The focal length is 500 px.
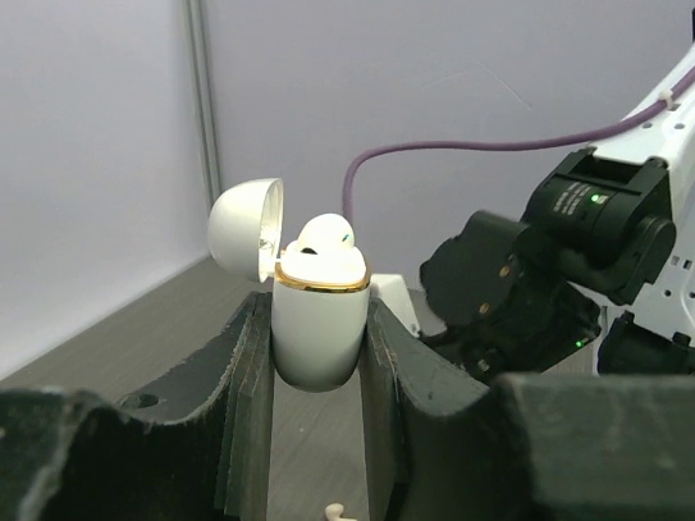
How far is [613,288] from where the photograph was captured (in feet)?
0.956

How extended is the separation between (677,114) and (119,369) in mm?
663

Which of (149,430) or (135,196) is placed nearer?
(149,430)

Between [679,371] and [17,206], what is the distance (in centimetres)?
79.3

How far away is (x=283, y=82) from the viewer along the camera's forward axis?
2.864 feet

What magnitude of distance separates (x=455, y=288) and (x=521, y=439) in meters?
0.244

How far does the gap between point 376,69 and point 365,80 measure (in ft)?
0.084

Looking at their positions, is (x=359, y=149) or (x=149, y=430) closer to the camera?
(x=149, y=430)

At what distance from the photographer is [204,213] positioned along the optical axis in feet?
3.365

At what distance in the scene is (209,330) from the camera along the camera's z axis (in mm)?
747

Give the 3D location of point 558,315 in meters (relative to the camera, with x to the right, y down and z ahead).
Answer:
(0.122, 0.032, 0.295)

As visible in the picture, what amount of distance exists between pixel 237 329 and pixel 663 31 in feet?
2.394

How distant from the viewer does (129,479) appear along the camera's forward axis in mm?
42

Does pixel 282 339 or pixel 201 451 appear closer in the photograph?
pixel 201 451

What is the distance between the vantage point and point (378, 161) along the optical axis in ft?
2.784

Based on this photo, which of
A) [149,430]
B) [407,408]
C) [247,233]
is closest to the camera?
[149,430]

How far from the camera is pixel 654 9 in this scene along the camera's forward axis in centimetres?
62.2

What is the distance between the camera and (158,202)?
90.6 centimetres

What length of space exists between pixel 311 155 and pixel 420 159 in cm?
20.4

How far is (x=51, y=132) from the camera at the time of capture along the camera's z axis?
69.5cm

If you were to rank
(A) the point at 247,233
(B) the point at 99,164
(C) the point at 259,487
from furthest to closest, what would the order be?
(B) the point at 99,164
(A) the point at 247,233
(C) the point at 259,487

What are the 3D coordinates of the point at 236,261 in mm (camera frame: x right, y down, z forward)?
(-30, 0, 134)

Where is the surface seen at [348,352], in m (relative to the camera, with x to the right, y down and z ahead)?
(0.000, 0.021, 0.116)
